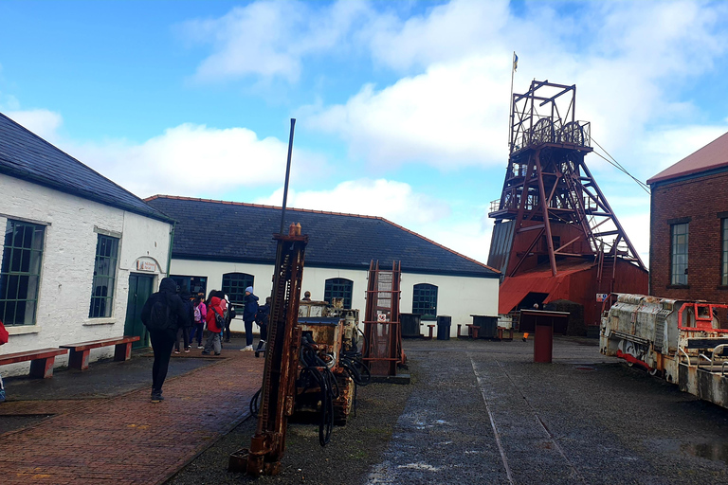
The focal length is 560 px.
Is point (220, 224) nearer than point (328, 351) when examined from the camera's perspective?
No

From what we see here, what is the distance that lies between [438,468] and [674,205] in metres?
17.4

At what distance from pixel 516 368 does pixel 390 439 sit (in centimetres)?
782

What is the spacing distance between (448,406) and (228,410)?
3442 mm

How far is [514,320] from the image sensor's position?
1095 inches

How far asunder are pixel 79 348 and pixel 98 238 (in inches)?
108

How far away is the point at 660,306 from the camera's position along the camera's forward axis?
467 inches

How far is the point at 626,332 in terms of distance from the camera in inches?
527

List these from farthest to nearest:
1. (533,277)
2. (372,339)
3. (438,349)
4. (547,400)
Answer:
(533,277)
(438,349)
(372,339)
(547,400)

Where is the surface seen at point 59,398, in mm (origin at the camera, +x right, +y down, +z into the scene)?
(-4653, 2381, 8594)

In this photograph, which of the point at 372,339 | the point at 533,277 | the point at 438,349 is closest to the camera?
the point at 372,339

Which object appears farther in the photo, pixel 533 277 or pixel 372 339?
pixel 533 277

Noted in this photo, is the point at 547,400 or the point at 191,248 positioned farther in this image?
the point at 191,248

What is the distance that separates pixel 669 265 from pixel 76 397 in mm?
18871

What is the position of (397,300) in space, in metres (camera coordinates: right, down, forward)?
(0.71, 1.23, 11.84)

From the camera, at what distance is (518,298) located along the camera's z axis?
97.0ft

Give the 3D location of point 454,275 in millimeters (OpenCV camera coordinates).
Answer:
(3971, 1434, 24688)

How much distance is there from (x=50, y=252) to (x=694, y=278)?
1867cm

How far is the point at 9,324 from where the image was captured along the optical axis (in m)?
10.3

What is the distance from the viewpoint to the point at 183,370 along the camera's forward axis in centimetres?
1183

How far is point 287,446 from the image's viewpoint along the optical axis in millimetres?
6359

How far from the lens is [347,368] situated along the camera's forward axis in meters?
8.12

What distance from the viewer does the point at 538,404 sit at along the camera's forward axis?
9438 millimetres
